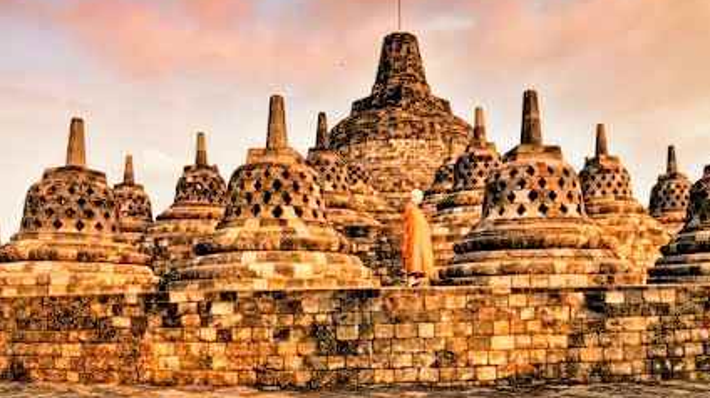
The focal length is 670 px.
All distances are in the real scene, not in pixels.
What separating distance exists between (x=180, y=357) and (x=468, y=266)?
483cm

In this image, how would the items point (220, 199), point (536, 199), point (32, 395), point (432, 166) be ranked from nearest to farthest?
1. point (32, 395)
2. point (536, 199)
3. point (220, 199)
4. point (432, 166)

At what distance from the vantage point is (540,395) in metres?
7.93

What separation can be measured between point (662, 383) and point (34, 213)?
39.1 feet

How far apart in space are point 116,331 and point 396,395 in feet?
13.9

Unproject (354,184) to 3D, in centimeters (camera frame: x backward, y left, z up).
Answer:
(-2448, 0, 53)

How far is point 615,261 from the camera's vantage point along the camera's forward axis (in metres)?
11.0

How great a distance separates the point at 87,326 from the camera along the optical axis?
9.98 metres

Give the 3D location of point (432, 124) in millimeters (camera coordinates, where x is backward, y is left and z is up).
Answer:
(-33160, -3939, 3747)

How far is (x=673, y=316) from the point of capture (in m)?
9.06

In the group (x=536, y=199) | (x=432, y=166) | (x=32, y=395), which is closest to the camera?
(x=32, y=395)

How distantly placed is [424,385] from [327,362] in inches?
52.2

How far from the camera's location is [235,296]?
923 centimetres

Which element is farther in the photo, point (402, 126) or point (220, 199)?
point (402, 126)

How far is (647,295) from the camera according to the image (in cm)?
901

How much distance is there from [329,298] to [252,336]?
1174 mm

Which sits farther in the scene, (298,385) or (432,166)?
(432,166)

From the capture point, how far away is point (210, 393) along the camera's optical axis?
28.3 ft

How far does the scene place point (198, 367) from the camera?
933 cm

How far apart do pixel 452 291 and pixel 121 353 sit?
4.79 meters

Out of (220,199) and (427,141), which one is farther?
(427,141)

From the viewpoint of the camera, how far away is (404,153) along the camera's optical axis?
32.0 metres

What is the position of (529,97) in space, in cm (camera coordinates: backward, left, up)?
(-1272, -341, 197)
